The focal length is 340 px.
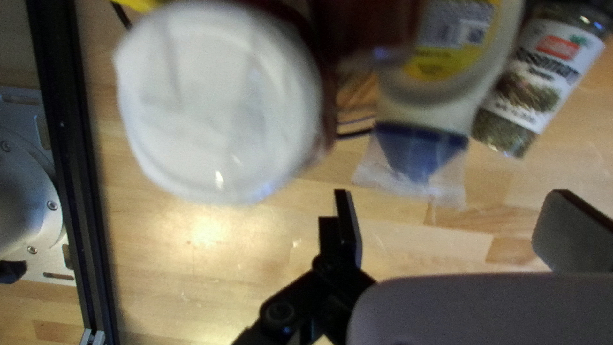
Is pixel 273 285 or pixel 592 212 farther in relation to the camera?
pixel 273 285

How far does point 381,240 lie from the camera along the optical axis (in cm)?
29.3

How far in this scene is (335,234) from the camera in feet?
0.41

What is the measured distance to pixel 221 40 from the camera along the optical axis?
71mm

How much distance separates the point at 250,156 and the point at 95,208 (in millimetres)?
267

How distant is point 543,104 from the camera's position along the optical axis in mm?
198

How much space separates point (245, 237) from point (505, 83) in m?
0.23

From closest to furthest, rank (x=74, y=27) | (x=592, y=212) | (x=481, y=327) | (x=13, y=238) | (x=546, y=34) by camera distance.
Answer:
1. (x=481, y=327)
2. (x=592, y=212)
3. (x=546, y=34)
4. (x=74, y=27)
5. (x=13, y=238)

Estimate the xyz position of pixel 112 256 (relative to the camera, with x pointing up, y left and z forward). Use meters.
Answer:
(-0.073, 0.180, 0.314)

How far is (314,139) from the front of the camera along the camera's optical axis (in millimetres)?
89

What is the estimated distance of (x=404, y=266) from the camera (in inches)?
11.90

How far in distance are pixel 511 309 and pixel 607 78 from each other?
0.25 metres

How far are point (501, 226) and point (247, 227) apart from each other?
0.22 metres

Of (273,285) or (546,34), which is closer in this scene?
(546,34)

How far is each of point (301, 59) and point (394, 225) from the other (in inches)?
9.14

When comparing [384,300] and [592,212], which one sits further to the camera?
[592,212]

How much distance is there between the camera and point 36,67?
0.820 ft

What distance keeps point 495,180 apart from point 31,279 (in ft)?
1.42

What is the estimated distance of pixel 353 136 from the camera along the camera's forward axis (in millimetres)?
252

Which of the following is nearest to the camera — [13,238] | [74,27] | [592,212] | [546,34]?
[592,212]

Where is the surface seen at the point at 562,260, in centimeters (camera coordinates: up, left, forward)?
(-3.2, -10.1, 13.2)

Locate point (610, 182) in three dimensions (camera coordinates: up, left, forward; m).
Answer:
(-0.003, -0.240, 0.262)

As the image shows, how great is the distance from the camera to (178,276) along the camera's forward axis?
1.046 feet
